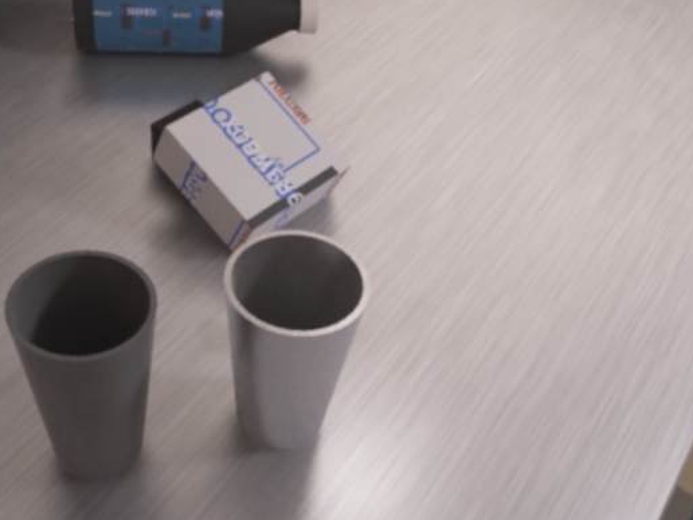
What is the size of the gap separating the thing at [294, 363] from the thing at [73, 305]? 3.1cm.
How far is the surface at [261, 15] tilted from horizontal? 67°.
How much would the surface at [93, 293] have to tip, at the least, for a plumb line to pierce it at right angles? 85°.
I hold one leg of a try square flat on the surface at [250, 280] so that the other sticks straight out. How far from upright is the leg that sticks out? 84°.
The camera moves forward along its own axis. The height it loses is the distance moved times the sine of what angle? 44°.
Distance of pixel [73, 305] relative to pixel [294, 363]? 11.0cm.
